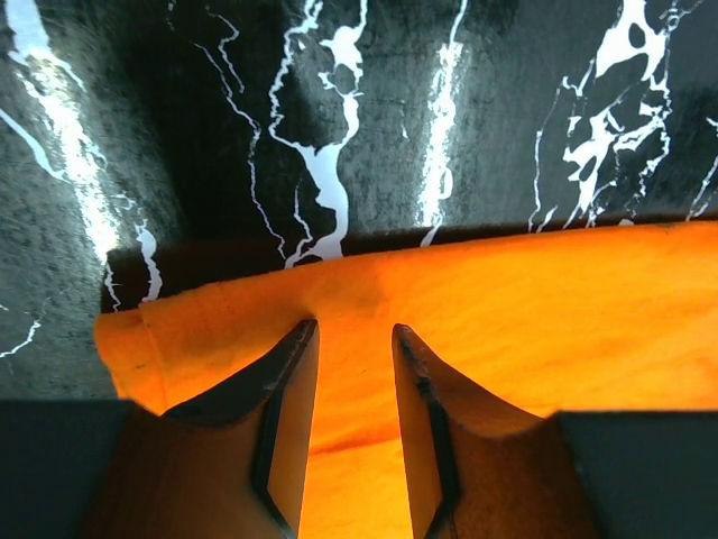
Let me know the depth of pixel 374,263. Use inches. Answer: Approximately 5.6 in.
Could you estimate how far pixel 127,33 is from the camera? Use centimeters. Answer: Pixel 127,33 sits about 8.9 cm away.
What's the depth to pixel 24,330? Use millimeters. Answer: That's 118 mm.
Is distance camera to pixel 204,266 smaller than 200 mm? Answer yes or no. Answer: yes
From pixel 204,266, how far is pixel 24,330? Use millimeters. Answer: I get 51 mm.
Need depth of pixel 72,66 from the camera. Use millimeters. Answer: About 89 mm.
